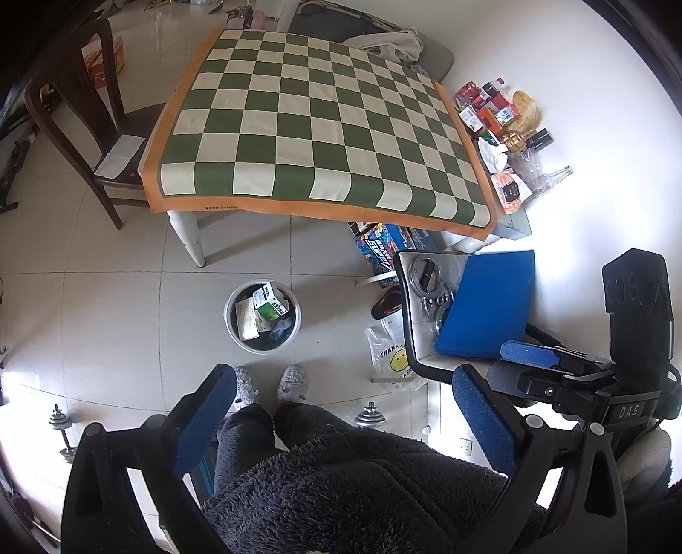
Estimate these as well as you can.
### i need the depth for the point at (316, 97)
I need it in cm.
51.1 cm.

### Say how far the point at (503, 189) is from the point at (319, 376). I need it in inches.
40.8 in.

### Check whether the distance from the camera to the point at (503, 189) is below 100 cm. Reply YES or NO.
YES.

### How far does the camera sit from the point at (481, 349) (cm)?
70.4 cm.

